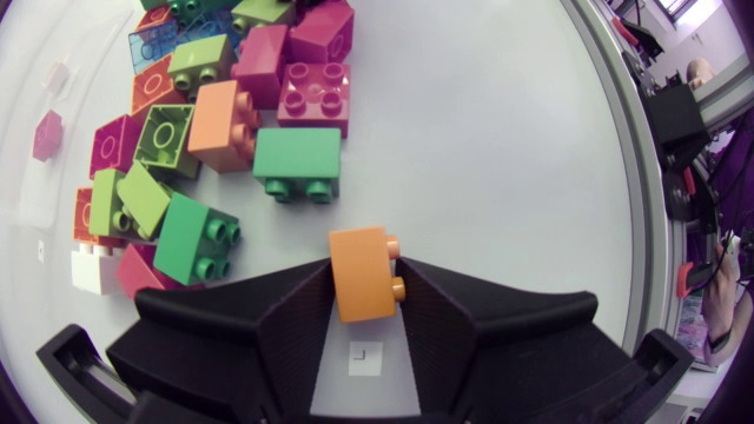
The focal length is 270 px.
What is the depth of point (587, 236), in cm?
13.0
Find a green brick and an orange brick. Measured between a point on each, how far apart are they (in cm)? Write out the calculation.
Green brick: at (298, 164), depth: about 9.2 cm
Orange brick: at (362, 273), depth: about 8.9 cm
Difference in the image plane: about 4.4 cm
Depth difference = 9.2 - 8.9 = 0.3 cm
Straight-line distance = sqrt(difference in the image plane^2 + depth difference^2) = sqrt(4.4^2 + 0.3^2) = 4.4 cm
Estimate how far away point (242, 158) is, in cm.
10.7
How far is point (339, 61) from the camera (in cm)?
13.5
